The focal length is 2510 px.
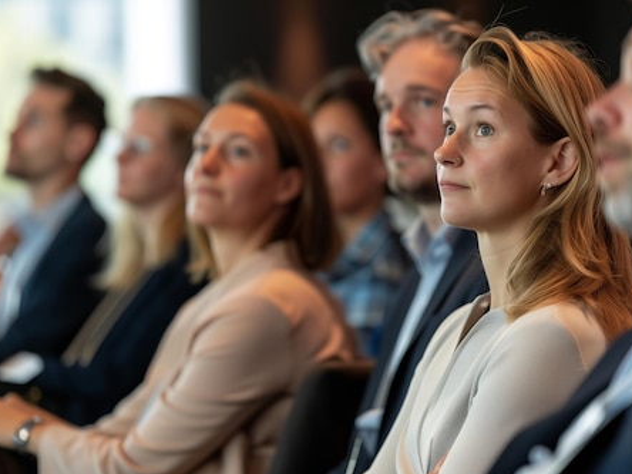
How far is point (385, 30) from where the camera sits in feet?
15.8

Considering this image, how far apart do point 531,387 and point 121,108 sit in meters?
10.4

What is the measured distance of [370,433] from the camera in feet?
13.2

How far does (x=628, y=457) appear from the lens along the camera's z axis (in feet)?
7.59

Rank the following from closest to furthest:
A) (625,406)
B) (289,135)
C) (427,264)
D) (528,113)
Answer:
(625,406)
(528,113)
(427,264)
(289,135)

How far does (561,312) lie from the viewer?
3.07 m

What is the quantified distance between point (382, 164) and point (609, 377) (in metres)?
4.29

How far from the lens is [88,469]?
14.8 feet

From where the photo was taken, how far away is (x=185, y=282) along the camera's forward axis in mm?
6063

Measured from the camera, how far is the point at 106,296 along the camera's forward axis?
7.10m

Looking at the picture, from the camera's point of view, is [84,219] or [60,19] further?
[60,19]

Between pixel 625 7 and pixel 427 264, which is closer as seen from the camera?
pixel 427 264

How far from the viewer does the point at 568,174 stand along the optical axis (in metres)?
3.31

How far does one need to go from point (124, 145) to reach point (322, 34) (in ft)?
13.6

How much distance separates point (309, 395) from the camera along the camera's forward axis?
4.25 meters

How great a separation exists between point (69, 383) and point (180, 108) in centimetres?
111

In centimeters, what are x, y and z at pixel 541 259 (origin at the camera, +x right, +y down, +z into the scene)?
(29, 3, 326)

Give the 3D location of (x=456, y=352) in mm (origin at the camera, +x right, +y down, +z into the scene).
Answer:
(190, 156, 3405)

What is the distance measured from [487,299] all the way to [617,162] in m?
1.10

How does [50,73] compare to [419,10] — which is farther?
[50,73]

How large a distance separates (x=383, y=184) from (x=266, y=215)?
175 cm

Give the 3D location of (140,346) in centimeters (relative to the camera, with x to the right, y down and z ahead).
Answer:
(-42, 26, 596)

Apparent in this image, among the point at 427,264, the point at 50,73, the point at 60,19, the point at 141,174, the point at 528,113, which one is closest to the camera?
the point at 528,113
